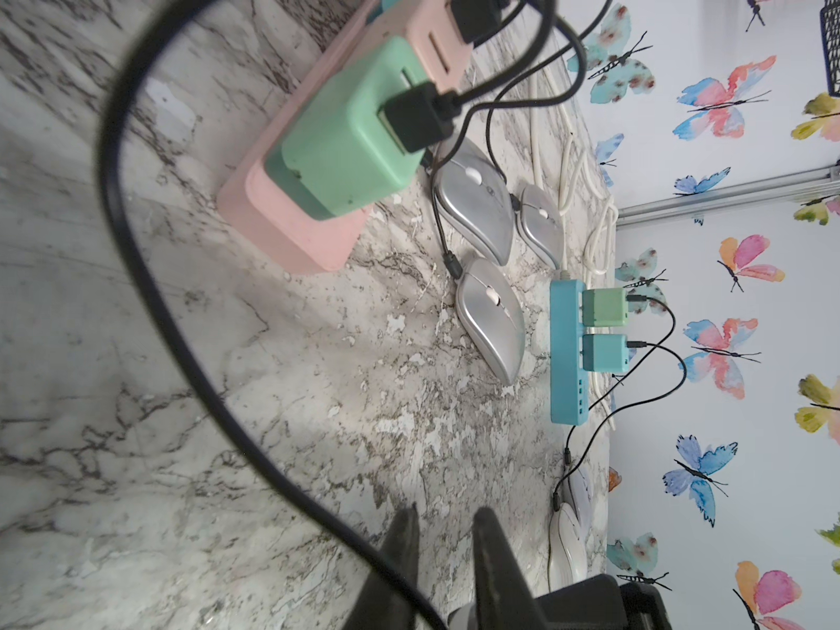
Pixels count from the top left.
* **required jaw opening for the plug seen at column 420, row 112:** 0.8 inches
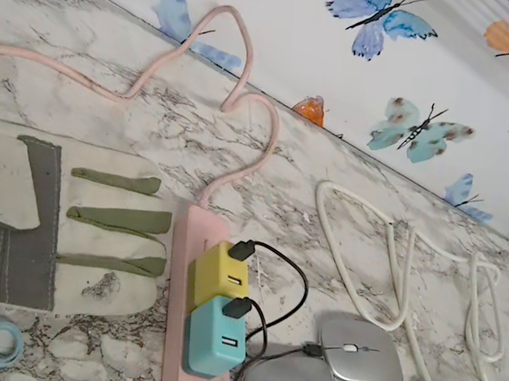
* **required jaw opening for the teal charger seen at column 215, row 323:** 1.5 inches
